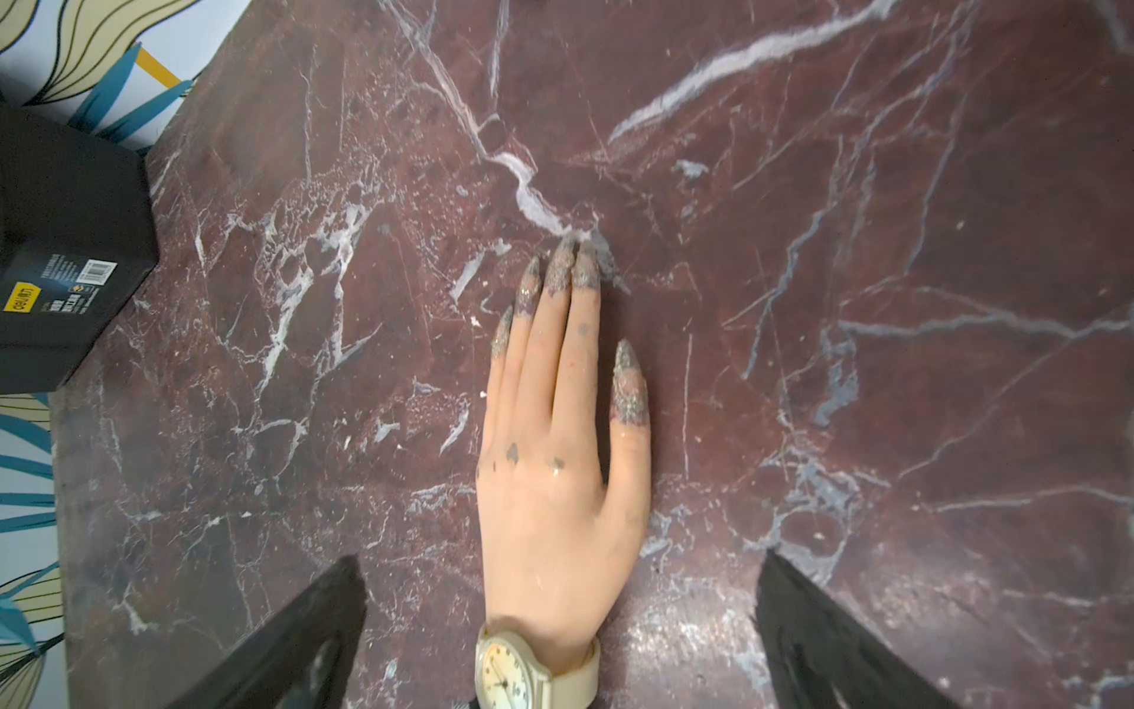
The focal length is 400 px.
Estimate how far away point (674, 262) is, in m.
0.186
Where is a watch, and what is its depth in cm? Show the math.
Pixel: (517, 683)
Edges: (475, 667), (598, 677)
Span in the image = √((598 - 475)² + (677 - 667)²) = 123 px
True span ≈ 5.1 cm
Distance from the camera = focal length · true span / span in the image = 400 · 5.1 / 123 = 16.6 cm
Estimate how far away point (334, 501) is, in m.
0.287
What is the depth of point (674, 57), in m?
0.189
